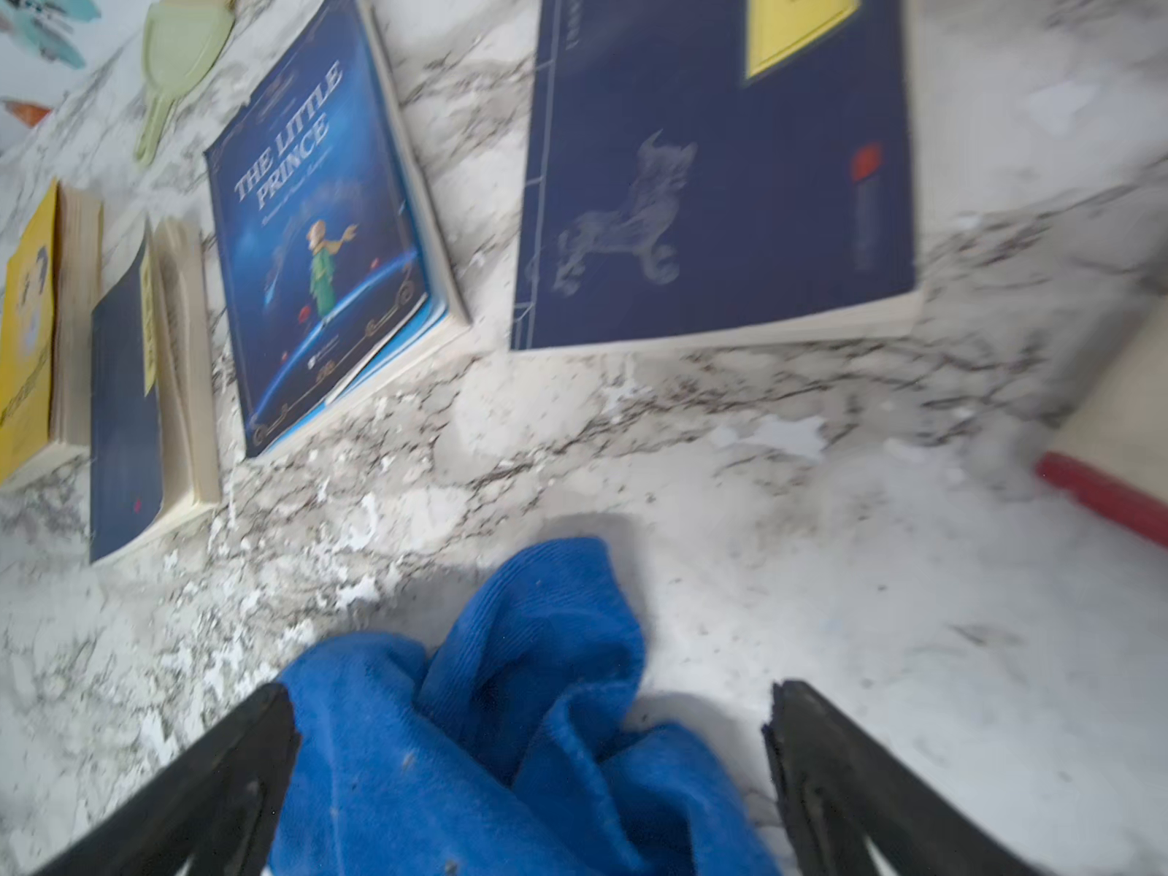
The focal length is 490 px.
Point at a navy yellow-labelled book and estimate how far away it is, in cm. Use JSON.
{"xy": [152, 390], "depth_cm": 29.8}
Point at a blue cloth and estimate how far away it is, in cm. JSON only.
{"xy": [469, 764], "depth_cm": 14.1}
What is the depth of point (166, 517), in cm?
28.1
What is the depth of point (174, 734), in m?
0.275
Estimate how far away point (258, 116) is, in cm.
30.2
